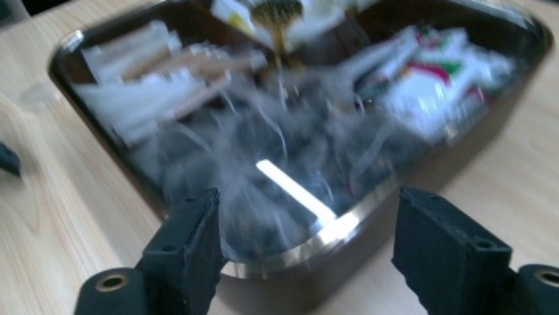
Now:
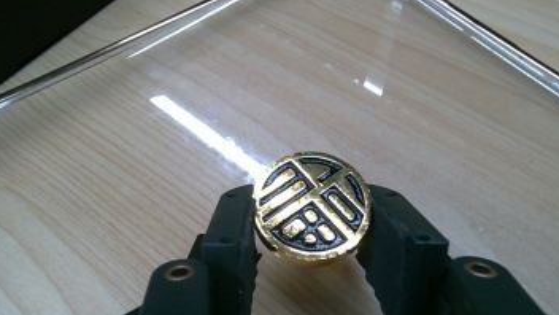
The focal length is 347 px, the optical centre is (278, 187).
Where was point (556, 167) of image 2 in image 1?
out of view
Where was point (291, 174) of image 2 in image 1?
moved
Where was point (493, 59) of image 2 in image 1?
out of view
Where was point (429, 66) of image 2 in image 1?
out of view
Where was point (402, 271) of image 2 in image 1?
on the gripper
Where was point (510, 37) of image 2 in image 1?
out of view
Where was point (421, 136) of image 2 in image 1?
out of view
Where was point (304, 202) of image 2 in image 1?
moved
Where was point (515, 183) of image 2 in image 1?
out of view
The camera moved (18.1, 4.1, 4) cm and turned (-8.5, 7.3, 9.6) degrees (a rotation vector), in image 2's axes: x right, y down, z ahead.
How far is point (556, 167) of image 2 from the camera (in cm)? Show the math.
In image 1: out of view, so can't triangulate
Estimated depth ≈ 13.2 cm
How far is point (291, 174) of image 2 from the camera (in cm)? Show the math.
In image 1: it moved, so can't triangulate
Estimated depth ≈ 8.9 cm
